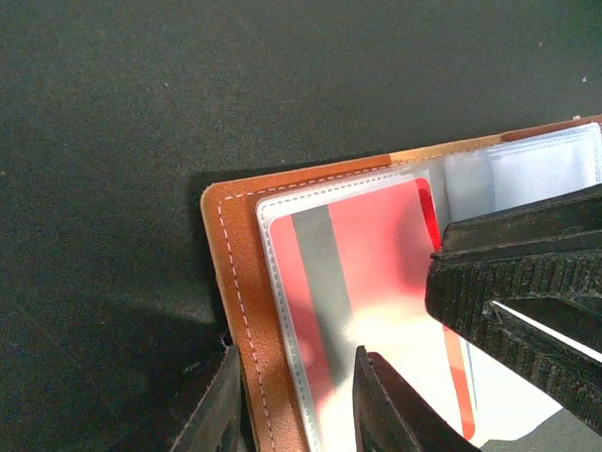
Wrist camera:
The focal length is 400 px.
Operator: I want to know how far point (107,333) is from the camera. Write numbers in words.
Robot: eighty-four millimetres
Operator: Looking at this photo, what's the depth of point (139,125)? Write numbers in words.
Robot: eighty-seven millimetres
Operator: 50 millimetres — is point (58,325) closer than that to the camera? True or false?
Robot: false
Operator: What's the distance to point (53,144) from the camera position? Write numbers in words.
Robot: eighty millimetres
